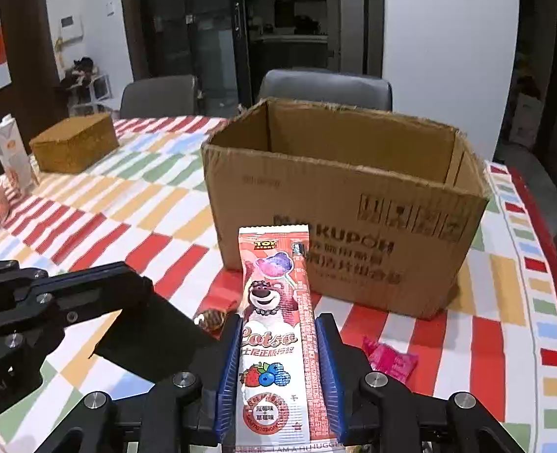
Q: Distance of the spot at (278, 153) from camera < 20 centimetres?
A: nope
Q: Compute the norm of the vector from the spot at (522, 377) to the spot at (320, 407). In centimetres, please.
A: 27 centimetres
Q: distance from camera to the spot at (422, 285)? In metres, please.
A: 0.24 metres
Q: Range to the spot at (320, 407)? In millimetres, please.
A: 84 millimetres
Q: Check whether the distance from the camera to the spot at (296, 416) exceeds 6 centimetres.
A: yep
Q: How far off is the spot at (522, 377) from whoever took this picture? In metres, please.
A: 0.20 metres
